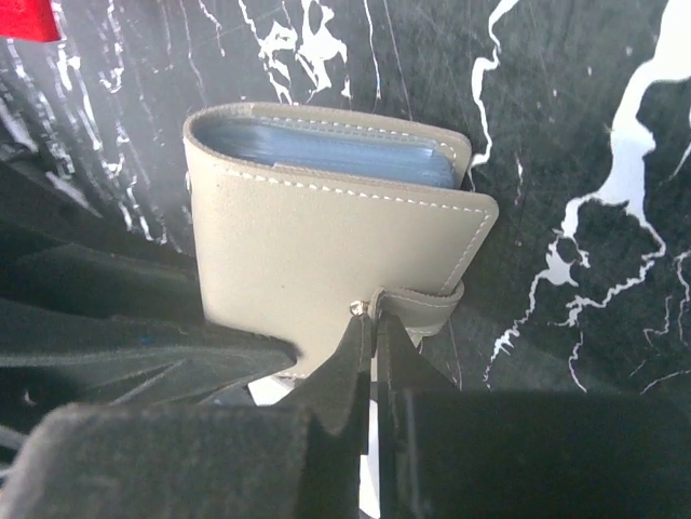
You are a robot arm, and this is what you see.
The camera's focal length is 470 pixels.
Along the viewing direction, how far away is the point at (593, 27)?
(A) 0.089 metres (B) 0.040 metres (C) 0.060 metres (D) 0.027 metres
(A)
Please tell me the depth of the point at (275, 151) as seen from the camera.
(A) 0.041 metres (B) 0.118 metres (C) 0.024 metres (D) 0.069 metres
(B)
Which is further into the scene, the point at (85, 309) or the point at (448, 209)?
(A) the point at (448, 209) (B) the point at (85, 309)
(B)
